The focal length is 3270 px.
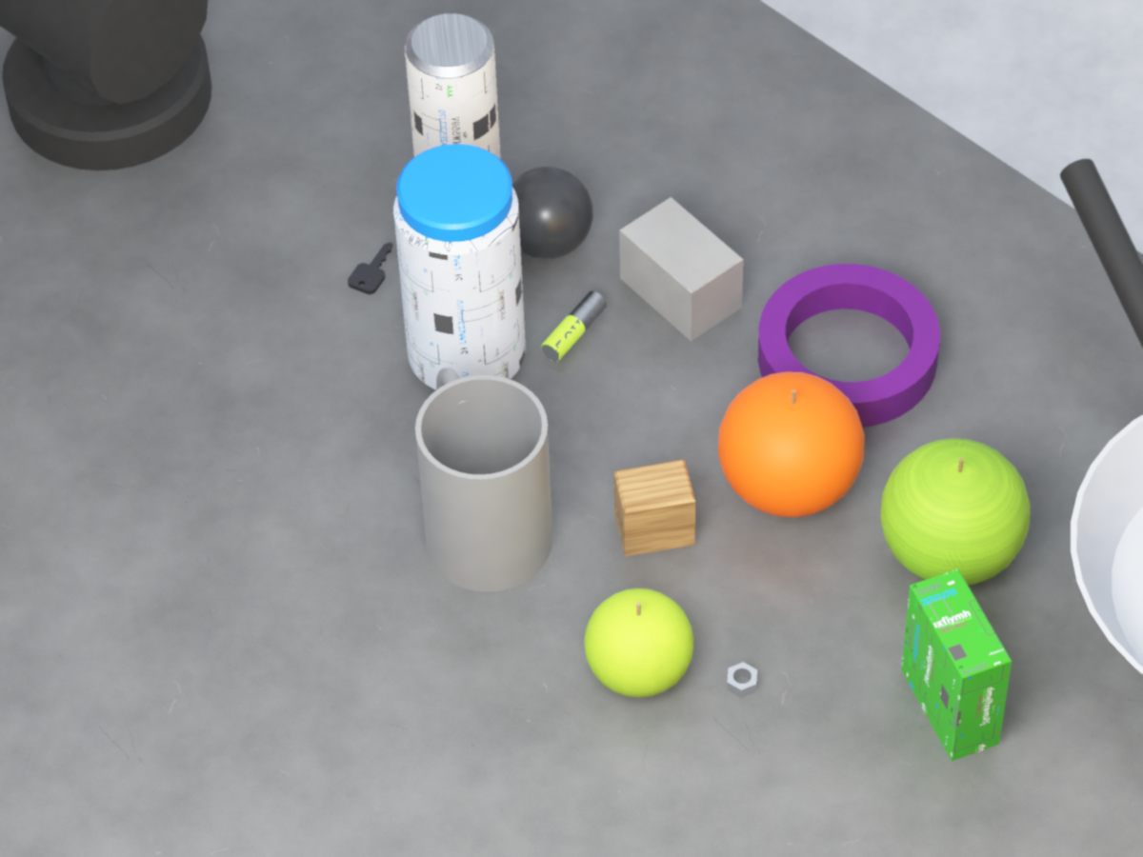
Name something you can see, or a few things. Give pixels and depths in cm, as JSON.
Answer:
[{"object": "key", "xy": [370, 272], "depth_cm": 200.3}]

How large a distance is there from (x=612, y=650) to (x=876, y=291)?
31.9 cm

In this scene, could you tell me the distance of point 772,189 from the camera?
2.043m

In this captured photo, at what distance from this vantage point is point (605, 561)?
186.9 cm

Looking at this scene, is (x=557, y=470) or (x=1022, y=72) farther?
(x=1022, y=72)

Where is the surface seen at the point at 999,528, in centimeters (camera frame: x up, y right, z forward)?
(-5.5, 23.6, 180.2)

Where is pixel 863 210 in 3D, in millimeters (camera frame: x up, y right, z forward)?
(135, 181, 2030)

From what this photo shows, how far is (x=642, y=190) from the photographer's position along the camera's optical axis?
6.706 feet

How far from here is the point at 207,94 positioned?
82.01 inches

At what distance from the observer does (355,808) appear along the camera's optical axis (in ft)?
5.812

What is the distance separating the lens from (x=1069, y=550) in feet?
6.125

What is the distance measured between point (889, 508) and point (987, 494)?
5.7cm

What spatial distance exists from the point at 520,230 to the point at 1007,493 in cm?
35.6

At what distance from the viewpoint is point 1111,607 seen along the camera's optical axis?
1.830 meters

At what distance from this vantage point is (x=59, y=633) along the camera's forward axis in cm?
184.7

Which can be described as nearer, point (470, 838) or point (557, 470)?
point (470, 838)

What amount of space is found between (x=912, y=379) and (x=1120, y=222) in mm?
157

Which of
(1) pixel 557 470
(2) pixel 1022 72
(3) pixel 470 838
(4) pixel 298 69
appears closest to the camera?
(3) pixel 470 838
